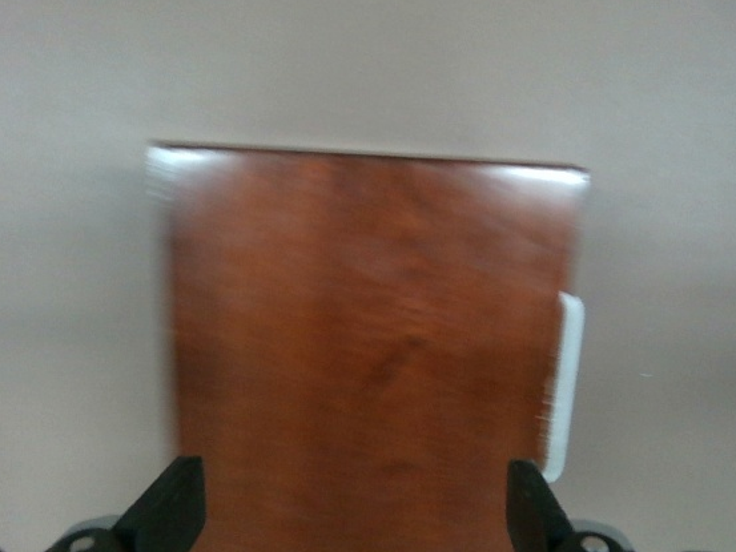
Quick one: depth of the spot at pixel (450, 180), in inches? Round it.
12 inches
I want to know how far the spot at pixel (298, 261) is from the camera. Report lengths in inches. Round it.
13 inches
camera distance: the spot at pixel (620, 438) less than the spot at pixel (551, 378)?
no
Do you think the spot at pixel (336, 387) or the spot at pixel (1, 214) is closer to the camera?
the spot at pixel (336, 387)
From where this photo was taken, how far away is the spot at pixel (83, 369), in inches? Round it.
21 inches
